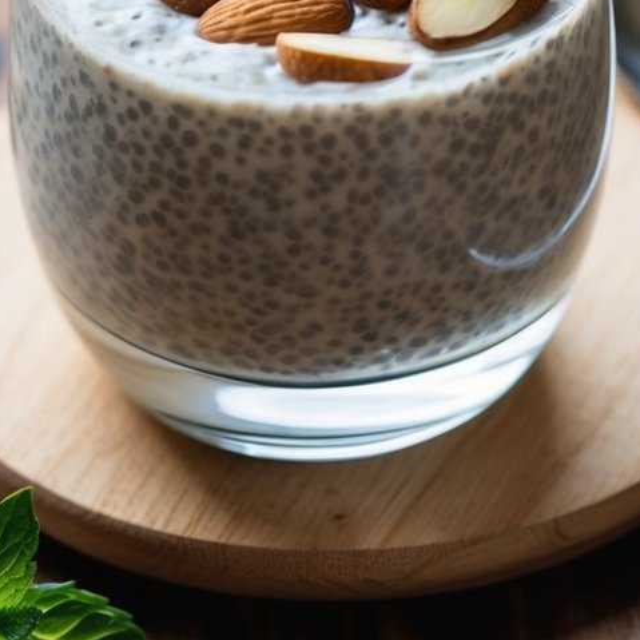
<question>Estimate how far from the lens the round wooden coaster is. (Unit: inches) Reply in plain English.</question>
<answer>16.4 inches, roughly.</answer>
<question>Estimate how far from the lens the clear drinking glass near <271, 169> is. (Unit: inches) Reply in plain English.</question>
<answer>15.1 inches, roughly.</answer>
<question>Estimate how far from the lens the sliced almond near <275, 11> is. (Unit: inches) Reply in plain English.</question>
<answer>15.2 inches, roughly.</answer>
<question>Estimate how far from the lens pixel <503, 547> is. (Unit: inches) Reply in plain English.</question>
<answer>16.2 inches, roughly.</answer>
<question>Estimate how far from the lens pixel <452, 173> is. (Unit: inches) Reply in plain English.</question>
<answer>15.3 inches, roughly.</answer>
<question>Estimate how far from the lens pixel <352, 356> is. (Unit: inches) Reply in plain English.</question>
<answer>15.8 inches, roughly.</answer>
